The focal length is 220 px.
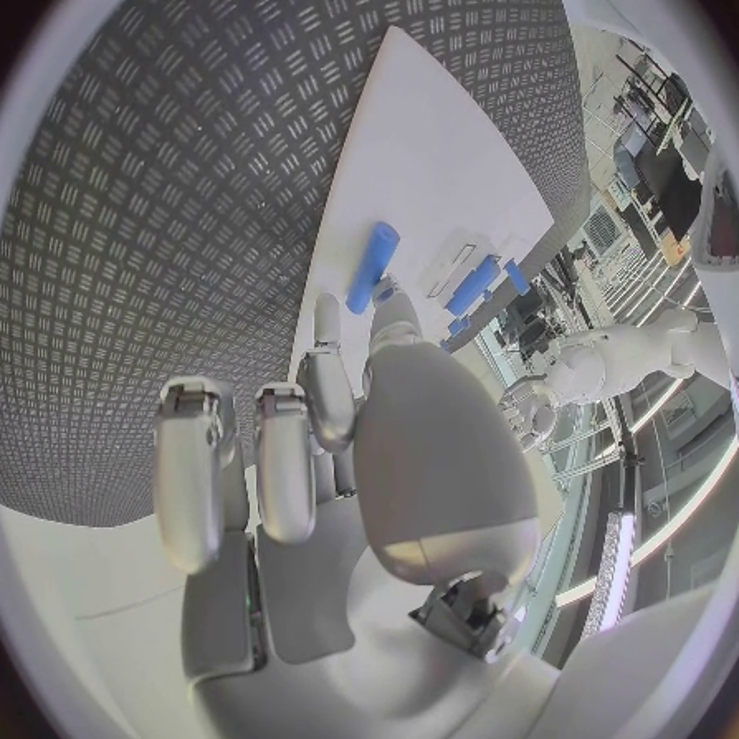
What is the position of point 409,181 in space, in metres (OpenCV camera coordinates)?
(0.020, -0.078, 0.098)

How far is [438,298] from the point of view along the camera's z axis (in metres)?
0.213

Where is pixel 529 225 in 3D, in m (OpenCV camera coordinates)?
(0.208, -0.148, 0.220)

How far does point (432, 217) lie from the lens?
129 mm

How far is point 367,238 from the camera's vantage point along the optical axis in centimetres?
11.8

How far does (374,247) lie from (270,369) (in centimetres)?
12.0

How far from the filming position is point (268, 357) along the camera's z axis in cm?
16.2

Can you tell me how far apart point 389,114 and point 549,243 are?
0.502 meters

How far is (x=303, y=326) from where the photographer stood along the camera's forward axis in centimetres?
15.3

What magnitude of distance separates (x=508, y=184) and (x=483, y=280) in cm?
7.4

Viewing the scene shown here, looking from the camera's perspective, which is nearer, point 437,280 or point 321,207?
point 321,207

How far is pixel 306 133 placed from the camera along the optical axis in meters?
0.061

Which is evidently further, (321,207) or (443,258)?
(443,258)

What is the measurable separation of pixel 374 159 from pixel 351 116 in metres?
0.020

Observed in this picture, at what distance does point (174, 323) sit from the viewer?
0.284 feet

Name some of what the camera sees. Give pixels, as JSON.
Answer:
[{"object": "cylindrical peg", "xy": [372, 265]}]

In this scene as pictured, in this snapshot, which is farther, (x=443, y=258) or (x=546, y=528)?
(x=546, y=528)

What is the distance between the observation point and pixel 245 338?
0.426 ft
